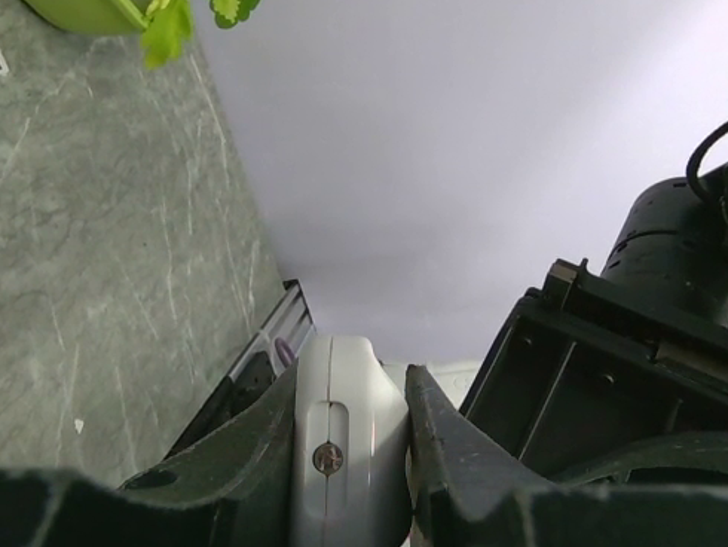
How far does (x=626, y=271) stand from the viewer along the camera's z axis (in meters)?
0.234

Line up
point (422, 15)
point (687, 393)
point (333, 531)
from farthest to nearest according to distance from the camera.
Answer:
point (422, 15) > point (687, 393) > point (333, 531)

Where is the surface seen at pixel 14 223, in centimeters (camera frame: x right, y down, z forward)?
(-21.8, -3.1, 37.2)

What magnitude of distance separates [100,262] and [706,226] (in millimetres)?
397

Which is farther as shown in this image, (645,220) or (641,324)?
(645,220)

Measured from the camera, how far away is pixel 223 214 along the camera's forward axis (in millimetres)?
667

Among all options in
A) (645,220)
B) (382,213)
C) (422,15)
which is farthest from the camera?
(382,213)

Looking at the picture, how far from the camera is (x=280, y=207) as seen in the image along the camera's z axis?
2.621ft

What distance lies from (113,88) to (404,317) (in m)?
0.478

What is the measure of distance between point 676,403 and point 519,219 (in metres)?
0.600

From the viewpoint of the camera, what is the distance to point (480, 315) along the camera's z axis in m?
0.821

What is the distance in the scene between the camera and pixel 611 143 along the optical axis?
0.717 meters

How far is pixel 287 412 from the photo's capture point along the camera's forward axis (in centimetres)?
10.6

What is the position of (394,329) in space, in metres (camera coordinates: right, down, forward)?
(0.045, 0.082, 0.846)

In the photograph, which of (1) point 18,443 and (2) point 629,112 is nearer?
(1) point 18,443

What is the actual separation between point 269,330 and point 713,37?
24.55 inches

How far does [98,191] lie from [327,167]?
1.170 ft

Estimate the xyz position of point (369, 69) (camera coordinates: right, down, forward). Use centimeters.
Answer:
(0.7, -24.8, 72.3)

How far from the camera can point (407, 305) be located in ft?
2.719

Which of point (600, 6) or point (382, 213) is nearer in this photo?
point (600, 6)

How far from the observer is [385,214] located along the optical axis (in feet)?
2.574

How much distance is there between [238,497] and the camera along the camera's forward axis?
6.6 centimetres

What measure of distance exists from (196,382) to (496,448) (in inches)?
18.95
